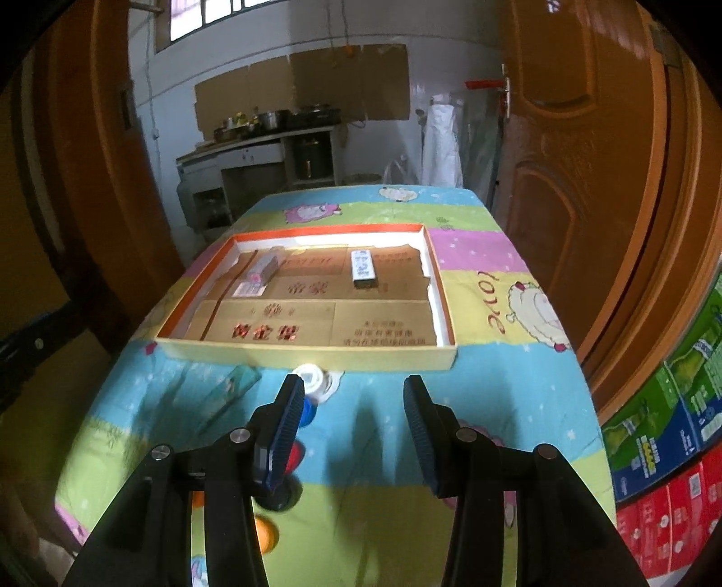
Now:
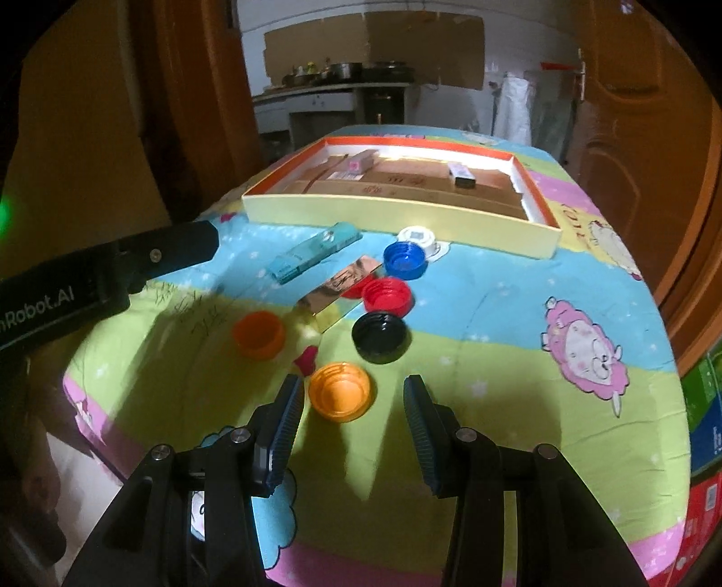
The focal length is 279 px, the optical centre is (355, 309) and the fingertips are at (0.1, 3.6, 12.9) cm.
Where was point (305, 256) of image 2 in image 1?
[213, 409]
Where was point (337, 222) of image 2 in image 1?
[238, 365]
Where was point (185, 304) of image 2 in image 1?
[131, 450]
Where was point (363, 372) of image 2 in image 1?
[264, 523]
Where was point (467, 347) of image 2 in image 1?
[350, 494]
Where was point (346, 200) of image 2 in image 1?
[238, 349]
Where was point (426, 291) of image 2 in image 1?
[315, 438]
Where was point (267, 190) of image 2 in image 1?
[175, 326]
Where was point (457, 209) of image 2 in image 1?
[343, 349]
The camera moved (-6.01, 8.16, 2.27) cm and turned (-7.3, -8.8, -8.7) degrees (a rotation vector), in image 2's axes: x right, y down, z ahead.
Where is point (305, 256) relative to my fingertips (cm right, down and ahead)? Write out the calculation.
Same point in image 1: (213, 409)
Lens distortion: too large to triangulate
Depth: about 20.8 cm
Right of the camera: about -3.9 cm
Down from the camera: about -4.1 cm
Offset = (right, down, depth) - fingertips = (-3.9, -4.1, 20.8) - (0.1, 3.6, 12.9) = (-4.0, -7.7, 7.9) cm
Between the fingers? no
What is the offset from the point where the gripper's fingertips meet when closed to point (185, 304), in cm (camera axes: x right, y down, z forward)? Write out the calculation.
Same point in image 1: (131, 450)
Lens distortion: too large to triangulate
Depth: about 19.3 cm
Right of the camera: about -13.6 cm
Down from the camera: about -0.4 cm
Offset = (right, down, depth) - fingertips = (-13.6, -0.4, 19.3) - (0.1, 3.6, 12.9) = (-13.7, -4.0, 6.4) cm
Between the fingers? no
